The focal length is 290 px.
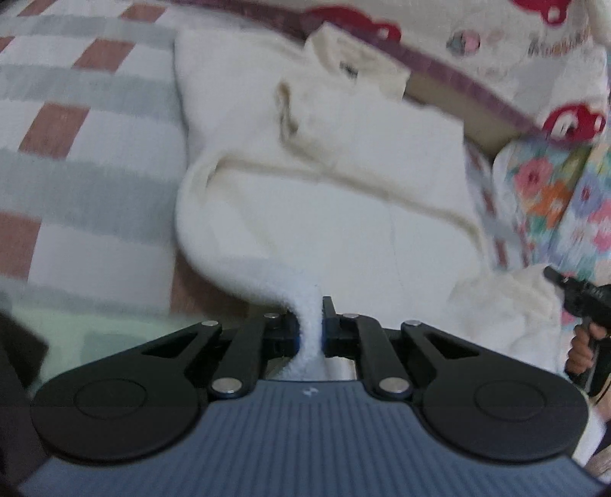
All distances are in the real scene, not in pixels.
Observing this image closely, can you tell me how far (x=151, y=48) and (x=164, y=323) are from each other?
34.4 centimetres

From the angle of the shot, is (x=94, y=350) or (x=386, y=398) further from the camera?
(x=94, y=350)

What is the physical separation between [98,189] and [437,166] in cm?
46.7

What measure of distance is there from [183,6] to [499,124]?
0.788m

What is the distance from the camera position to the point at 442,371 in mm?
63

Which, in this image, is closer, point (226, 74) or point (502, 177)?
point (226, 74)

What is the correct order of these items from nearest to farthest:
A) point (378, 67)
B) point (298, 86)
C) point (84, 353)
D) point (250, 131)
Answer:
point (84, 353), point (250, 131), point (298, 86), point (378, 67)

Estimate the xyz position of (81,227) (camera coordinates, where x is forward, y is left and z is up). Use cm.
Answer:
(19.0, 19.5, 0.9)

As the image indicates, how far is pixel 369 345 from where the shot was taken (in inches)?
3.21

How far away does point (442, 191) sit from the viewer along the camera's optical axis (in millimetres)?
424

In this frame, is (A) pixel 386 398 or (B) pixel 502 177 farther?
(B) pixel 502 177

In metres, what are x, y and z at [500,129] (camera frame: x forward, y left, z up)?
(0.625, -0.538, 0.302)

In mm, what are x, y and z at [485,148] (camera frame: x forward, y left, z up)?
(714, -536, 268)

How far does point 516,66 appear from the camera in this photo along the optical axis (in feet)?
1.430

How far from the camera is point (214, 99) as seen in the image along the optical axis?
27.9cm

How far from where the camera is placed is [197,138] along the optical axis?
26.4cm

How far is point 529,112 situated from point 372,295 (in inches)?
26.55

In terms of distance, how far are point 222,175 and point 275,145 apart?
68 millimetres

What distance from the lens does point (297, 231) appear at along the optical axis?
0.950 ft

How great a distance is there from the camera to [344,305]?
288 millimetres

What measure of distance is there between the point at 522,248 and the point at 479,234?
1.293 ft

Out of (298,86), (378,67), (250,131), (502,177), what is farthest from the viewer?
(502,177)

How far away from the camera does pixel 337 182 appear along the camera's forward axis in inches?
13.34
